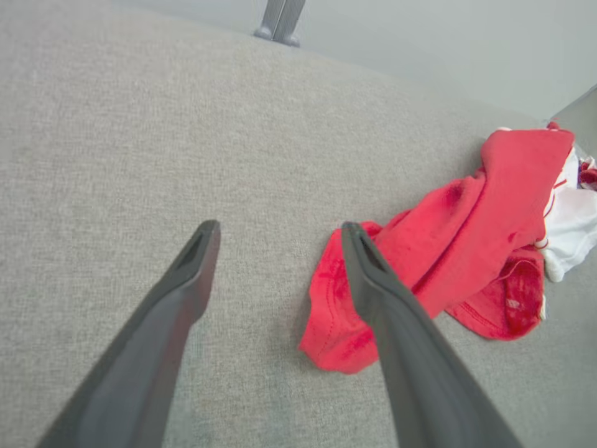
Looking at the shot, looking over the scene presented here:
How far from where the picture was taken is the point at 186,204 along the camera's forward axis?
20.3 centimetres

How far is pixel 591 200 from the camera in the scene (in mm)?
362

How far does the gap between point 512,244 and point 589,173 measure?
1.170 ft

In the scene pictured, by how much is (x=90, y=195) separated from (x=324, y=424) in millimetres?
201

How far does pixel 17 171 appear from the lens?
6.68 inches

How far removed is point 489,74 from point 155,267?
1.000m

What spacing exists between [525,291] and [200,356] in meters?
0.268

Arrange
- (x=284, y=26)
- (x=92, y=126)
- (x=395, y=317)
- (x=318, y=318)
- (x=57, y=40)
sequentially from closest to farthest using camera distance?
(x=395, y=317), (x=318, y=318), (x=92, y=126), (x=57, y=40), (x=284, y=26)

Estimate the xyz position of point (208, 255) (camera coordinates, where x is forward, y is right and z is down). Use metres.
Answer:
(0.092, -0.028, 0.010)

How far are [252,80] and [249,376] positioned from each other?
26.3 centimetres

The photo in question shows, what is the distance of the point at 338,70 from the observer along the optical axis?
0.388 m

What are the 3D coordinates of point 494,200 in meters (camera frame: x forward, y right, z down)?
(0.261, 0.159, -0.020)

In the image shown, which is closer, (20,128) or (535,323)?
(20,128)

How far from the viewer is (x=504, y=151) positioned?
32.4cm

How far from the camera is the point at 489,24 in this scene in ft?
2.345

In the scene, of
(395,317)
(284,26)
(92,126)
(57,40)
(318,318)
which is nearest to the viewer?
(395,317)

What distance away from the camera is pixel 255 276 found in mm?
201

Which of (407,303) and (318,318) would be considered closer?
(407,303)

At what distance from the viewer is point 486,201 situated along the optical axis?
0.825 feet

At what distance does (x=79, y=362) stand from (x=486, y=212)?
0.287m

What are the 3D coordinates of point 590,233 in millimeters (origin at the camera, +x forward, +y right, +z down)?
(367, 335, 11)

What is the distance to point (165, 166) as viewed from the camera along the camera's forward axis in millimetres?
210

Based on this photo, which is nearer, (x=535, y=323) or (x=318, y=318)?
(x=318, y=318)
